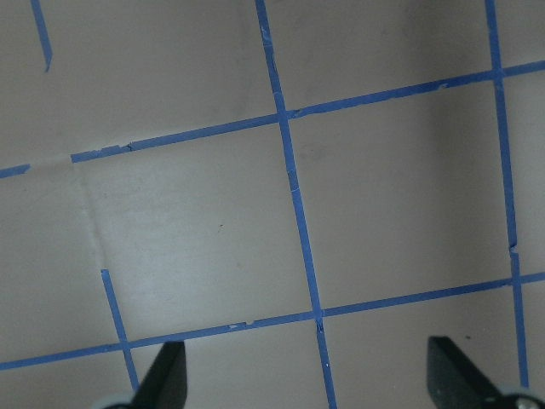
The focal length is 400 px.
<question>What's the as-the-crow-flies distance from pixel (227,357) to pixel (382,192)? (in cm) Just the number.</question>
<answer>28.0</answer>
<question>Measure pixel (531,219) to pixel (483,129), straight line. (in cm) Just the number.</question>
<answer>12.1</answer>
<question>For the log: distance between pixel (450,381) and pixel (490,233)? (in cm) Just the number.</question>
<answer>39.0</answer>
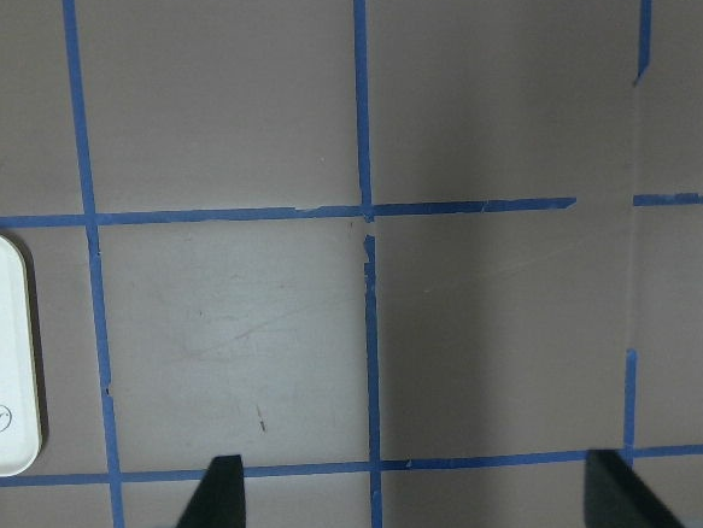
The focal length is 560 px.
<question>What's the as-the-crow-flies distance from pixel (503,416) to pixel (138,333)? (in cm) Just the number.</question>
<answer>34.4</answer>
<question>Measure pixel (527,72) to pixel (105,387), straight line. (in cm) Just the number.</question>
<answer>46.8</answer>
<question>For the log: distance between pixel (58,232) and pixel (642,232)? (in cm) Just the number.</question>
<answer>51.8</answer>
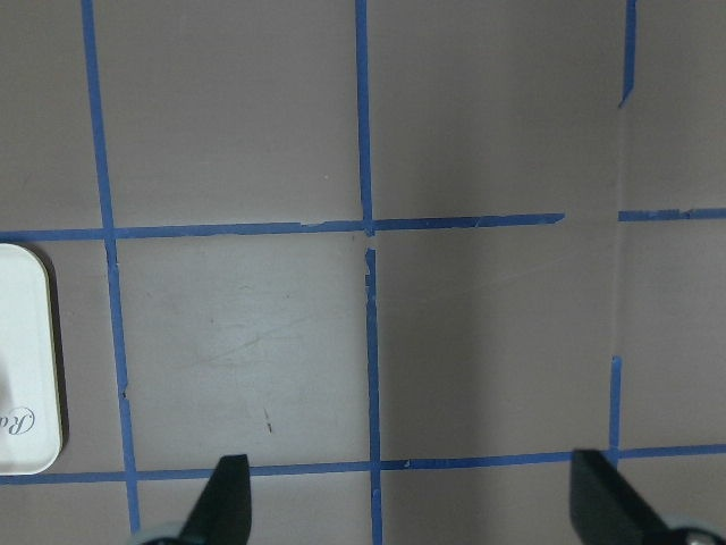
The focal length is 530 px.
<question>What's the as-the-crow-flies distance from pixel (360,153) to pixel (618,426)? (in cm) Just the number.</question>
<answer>37.4</answer>
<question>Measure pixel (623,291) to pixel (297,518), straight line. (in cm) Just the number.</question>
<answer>39.5</answer>
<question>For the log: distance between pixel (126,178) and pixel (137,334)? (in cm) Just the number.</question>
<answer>14.6</answer>
